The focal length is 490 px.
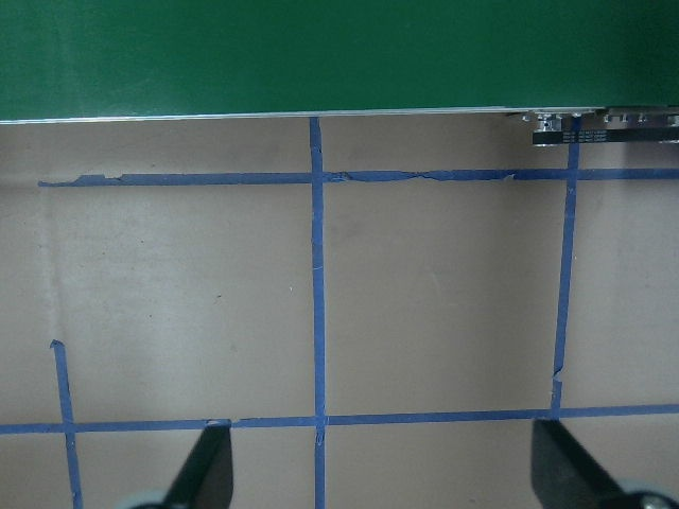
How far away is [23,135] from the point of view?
43.8 cm

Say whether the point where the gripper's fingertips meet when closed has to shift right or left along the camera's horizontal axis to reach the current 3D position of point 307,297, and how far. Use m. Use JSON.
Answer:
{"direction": "left", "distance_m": 0.045}

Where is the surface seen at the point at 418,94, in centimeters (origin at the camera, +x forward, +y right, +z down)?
(37.4, 5.8, -12.1)

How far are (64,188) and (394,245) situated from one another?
1.008ft

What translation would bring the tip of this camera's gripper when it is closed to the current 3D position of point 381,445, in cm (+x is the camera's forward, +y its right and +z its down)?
(34.7, 2.9, 13.9)

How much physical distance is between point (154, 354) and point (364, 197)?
0.254 metres

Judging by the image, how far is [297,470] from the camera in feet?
1.666

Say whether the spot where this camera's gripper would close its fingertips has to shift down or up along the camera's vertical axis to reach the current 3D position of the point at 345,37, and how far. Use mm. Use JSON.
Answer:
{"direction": "up", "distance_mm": 219}

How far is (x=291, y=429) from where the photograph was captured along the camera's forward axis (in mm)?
500

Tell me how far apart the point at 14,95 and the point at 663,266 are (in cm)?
58.7

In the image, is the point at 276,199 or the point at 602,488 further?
the point at 276,199

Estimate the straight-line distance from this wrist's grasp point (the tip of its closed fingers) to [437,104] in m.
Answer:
0.282

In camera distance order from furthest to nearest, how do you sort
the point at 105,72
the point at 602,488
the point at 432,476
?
the point at 432,476, the point at 105,72, the point at 602,488

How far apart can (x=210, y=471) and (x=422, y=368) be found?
393 mm

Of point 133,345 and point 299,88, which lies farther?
point 133,345

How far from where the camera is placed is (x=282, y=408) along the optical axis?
0.495m

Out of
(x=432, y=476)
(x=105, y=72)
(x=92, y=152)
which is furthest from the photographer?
(x=432, y=476)

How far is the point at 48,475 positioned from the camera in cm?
49.8

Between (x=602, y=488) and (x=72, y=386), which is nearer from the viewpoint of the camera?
(x=602, y=488)

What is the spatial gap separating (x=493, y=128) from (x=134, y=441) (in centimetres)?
46.4

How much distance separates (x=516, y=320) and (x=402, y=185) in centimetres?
17.7

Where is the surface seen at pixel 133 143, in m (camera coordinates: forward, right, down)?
(0.443, -0.187, -0.100)

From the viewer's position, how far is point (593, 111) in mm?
382

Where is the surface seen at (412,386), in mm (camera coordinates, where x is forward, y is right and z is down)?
(497, 71, 133)

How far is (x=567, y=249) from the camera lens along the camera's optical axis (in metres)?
0.478

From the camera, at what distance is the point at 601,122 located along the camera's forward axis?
0.398 meters

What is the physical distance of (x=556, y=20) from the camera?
369 mm
